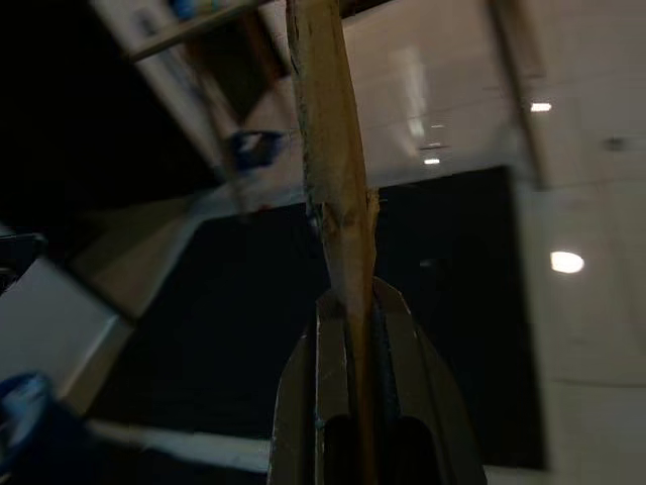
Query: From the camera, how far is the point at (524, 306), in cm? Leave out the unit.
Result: 89.1
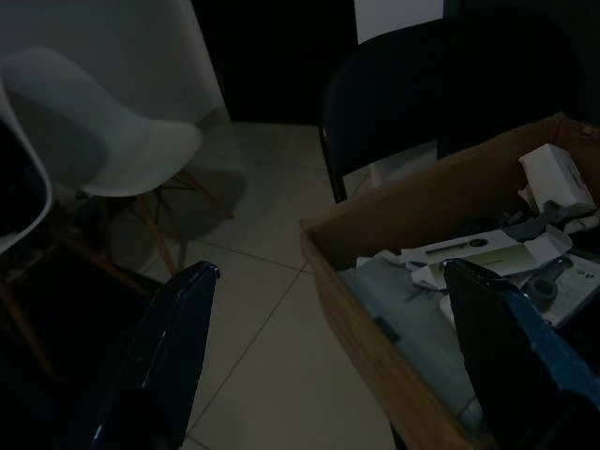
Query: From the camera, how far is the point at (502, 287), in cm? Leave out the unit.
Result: 8.5
